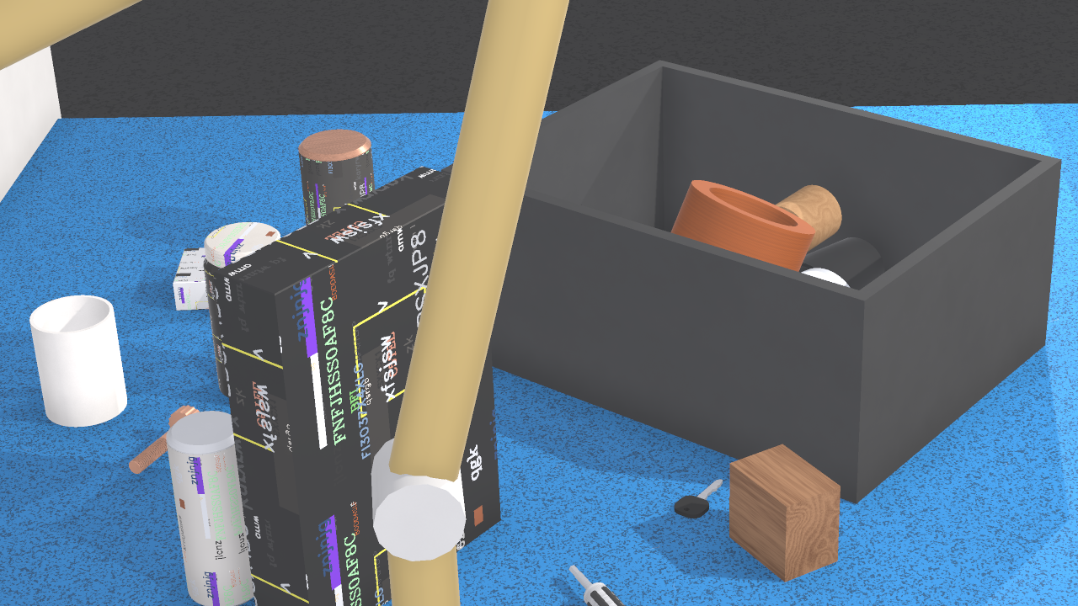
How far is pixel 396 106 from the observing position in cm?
449.4

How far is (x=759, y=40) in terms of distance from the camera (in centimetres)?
477.3

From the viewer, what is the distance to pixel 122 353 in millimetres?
1748

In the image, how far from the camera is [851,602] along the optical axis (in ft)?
4.565

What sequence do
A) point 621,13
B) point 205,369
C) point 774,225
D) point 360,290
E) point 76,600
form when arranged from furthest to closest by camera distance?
point 621,13 → point 205,369 → point 774,225 → point 76,600 → point 360,290

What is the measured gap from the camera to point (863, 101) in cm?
441.6

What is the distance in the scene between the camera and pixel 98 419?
1643mm

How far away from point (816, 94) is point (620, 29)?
0.620 m

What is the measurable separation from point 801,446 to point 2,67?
0.680 metres

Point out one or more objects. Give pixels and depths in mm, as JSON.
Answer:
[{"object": "key", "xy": [696, 503], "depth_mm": 1501}]

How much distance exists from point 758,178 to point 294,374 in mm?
668

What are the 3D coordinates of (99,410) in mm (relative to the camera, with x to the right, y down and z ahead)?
(-356, 87, 1640)

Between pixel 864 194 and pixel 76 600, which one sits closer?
pixel 76 600

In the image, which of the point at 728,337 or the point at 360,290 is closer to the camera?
the point at 360,290

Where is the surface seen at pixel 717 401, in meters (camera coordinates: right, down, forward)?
(0.137, 0.076, 1.550)

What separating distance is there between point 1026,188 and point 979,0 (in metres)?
3.514

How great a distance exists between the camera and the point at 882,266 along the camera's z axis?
1735 mm

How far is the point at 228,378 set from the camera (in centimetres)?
129.9
